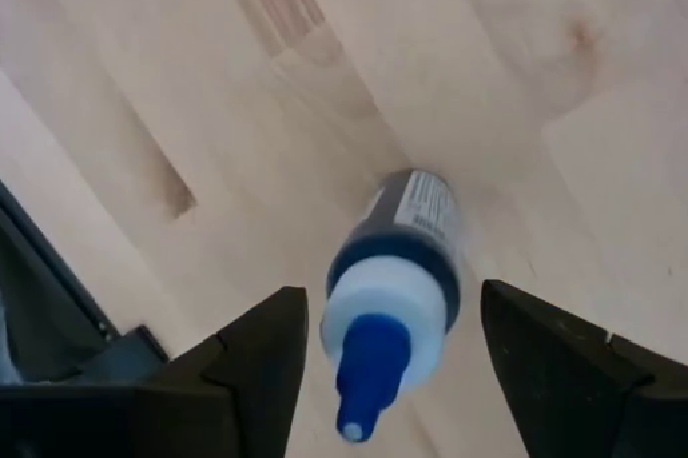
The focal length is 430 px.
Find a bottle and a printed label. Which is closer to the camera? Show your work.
Bottle: pixel (393, 282), depth ≈ 8.0 cm
Printed label: pixel (428, 207), depth ≈ 12.3 cm
Depths: 8.0 < 12.3
Answer: bottle
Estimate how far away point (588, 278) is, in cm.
16.7
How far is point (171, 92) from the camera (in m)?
0.181
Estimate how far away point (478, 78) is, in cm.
15.3
